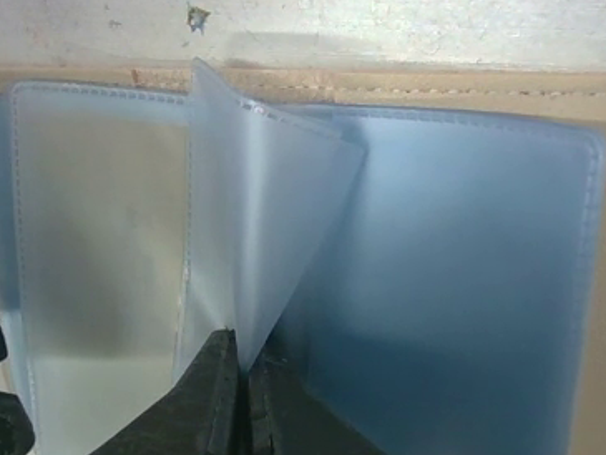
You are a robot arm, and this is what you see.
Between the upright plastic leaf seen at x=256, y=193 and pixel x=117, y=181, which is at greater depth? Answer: pixel x=117, y=181
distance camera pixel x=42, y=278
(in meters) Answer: ~0.157 meters
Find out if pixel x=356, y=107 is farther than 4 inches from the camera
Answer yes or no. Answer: yes
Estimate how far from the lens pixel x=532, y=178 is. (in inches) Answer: ~4.4 inches
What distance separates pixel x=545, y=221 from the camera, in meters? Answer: ~0.111 meters
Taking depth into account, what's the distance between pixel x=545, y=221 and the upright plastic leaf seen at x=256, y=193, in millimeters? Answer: ~45 millimeters
